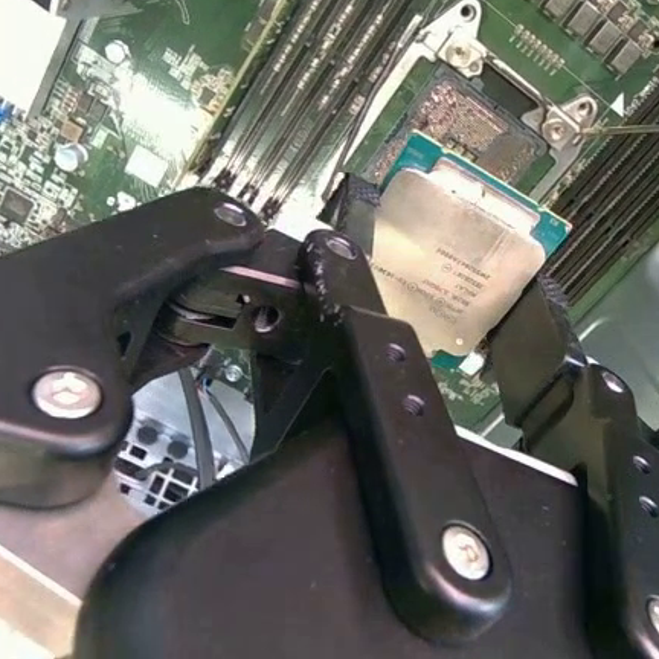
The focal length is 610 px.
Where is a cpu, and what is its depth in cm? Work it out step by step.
Location: (456, 253)
Endpoints: (377, 203), (514, 300)
Size in the image = √((514 − 377)² + (300 − 203)²) = 168 px
Real size ≈ 4.3 cm
Depth = focal length × real size / size in the image = 610 × 4.3 / 168 = 15.6 cm
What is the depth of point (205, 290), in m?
0.102
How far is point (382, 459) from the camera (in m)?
0.070
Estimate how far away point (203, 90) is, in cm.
22.2
